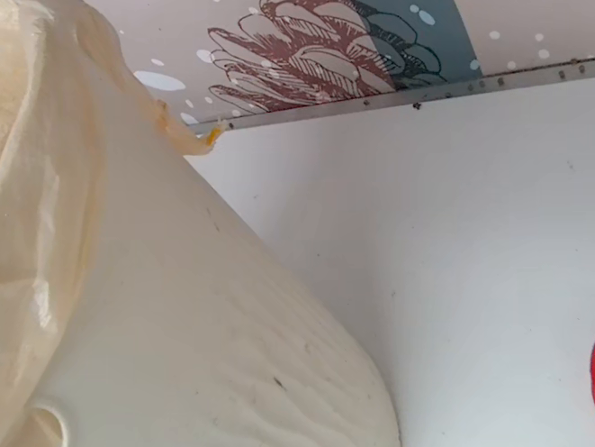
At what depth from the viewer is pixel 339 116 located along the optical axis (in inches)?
22.26

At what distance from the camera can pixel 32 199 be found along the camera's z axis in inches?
6.61

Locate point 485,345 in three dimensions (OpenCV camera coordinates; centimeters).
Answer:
(12.2, 7.1, 38.7)

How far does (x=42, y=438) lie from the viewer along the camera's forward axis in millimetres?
181

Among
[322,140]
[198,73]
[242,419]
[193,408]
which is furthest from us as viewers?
[198,73]

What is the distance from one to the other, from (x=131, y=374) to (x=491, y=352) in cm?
25.5

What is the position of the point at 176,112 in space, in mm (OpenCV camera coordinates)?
(-142, -128, 734)

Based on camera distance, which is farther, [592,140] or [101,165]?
[592,140]

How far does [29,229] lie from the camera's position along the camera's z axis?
0.166 m

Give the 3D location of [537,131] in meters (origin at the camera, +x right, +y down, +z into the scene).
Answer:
(0.181, -0.065, 0.439)

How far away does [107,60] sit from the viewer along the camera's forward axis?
25.4 cm

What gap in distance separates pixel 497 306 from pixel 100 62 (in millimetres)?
281

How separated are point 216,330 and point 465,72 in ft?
1.249

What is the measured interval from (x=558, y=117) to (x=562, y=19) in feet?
0.256

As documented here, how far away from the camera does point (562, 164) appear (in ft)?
1.362

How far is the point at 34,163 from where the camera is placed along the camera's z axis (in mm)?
171

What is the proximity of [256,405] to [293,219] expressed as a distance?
11.33 inches

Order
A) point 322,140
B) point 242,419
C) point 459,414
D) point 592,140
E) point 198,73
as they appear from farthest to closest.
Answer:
point 198,73, point 322,140, point 592,140, point 459,414, point 242,419

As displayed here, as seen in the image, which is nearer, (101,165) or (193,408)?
(101,165)

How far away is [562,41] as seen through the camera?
46.5 cm

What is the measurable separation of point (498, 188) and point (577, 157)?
5.8 centimetres

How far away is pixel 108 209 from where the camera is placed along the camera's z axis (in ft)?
0.638

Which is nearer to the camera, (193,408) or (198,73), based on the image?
(193,408)
